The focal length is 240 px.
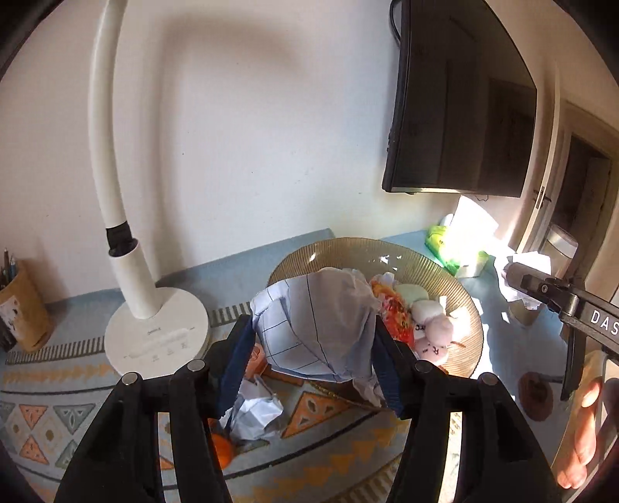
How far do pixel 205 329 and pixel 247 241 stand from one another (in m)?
0.164

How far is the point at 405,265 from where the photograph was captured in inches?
13.73

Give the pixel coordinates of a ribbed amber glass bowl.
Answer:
(460,294)

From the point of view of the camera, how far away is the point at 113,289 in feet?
0.953

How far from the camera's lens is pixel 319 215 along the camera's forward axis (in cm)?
41.9

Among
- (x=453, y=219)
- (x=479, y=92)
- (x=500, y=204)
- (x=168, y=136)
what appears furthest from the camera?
(x=500, y=204)

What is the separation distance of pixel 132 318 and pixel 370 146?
18.52 inches

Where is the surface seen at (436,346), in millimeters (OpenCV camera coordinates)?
(147, 99, 226)

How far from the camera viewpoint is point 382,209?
19.12 inches

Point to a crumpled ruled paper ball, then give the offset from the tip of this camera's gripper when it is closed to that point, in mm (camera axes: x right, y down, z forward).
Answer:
(317, 321), offset (5, -7, -28)

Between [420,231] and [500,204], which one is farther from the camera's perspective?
[500,204]

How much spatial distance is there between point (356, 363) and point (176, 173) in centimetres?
30.3

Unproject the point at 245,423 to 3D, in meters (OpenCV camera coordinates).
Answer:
(-0.054, 0.145, 0.167)

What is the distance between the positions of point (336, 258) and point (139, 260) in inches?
10.62

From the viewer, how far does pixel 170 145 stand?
0.242 metres

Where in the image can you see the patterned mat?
[77, 406]

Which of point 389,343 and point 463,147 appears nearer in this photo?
point 389,343

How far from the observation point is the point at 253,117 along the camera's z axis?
27.5cm

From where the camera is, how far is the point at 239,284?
14.12 inches

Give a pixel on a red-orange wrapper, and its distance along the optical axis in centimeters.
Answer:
[393, 309], 23.8 centimeters

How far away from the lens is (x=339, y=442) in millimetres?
181
